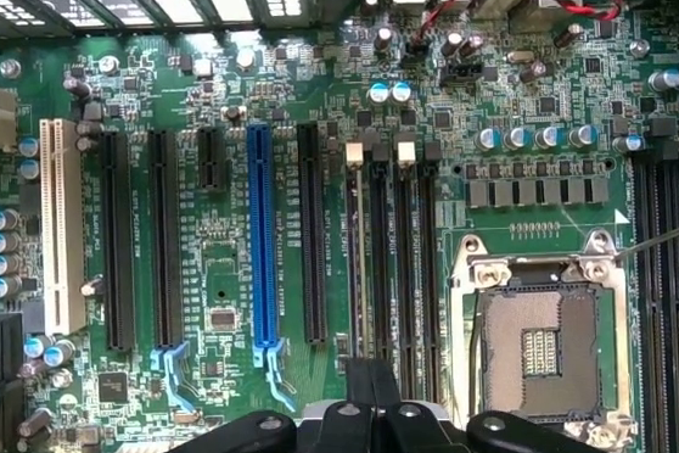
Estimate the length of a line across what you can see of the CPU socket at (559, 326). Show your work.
Real size ≈ 7.8 cm
Endpoints: (450, 328), (627, 326)
Size in the image = √((627 − 450)² + (328 − 326)²) = 177 px
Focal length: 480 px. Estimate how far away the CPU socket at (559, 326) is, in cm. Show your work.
Distance from the camera = focal length × real size / size in the image = 480 × 7.8 / 177 = 21.2 cm
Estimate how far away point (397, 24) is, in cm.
20.5
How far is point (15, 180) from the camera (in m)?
0.202
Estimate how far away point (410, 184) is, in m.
0.203
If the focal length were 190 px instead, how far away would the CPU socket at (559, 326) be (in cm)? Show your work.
Distance from the camera = focal length × real size / size in the image = 190 × 7.8 / 177 = 8.4 cm
